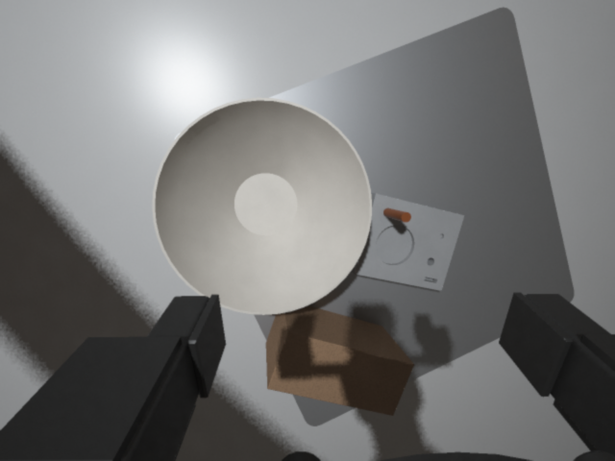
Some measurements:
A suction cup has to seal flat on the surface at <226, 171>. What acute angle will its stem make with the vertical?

51°

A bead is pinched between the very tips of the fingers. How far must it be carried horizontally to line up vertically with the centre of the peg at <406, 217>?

10.0 cm

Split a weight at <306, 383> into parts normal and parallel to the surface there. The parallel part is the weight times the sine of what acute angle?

0°

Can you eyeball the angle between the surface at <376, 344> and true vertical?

0°

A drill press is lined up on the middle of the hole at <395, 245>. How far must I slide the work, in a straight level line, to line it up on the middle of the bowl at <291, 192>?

14.0 cm

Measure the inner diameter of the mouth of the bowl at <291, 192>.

16.2 cm

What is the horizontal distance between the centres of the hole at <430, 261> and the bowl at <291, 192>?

18.6 cm

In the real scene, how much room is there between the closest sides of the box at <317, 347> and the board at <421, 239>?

5.0 cm

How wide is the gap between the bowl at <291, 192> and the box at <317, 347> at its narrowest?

1.8 cm

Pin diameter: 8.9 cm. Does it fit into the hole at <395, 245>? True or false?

false

